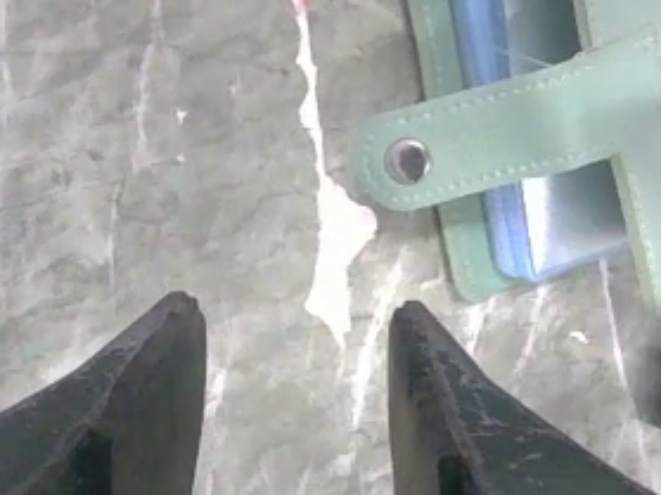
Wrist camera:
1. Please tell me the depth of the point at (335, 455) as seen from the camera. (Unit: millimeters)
Roughly 250 millimeters.
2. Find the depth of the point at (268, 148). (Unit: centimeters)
Roughly 23.4 centimeters.
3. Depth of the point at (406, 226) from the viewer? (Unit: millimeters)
Roughly 252 millimeters.
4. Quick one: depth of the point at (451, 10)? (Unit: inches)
Roughly 9.6 inches.
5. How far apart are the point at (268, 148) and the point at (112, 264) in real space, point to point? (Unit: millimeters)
Roughly 44 millimeters.
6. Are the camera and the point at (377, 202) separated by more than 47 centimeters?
Nope.
